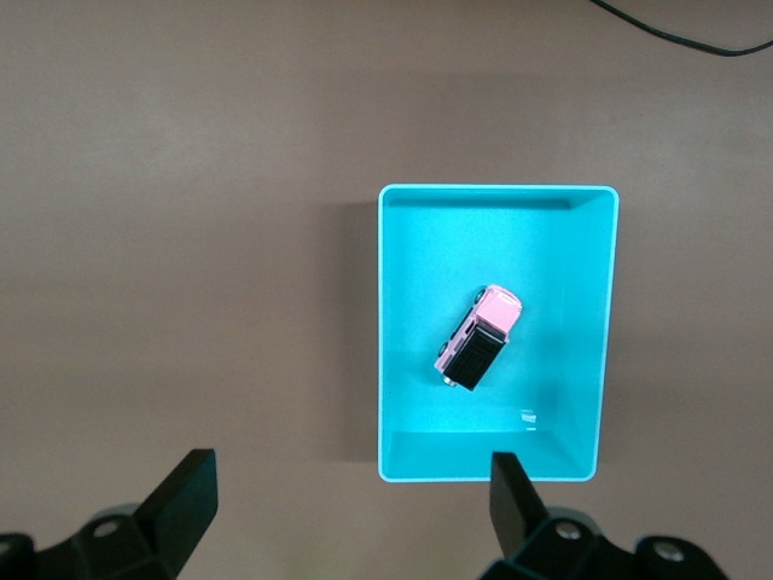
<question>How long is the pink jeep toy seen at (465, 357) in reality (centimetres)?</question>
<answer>13.1</answer>
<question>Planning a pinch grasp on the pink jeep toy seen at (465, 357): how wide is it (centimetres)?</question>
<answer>5.4</answer>
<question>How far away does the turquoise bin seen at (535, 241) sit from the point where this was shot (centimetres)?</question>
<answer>57.4</answer>
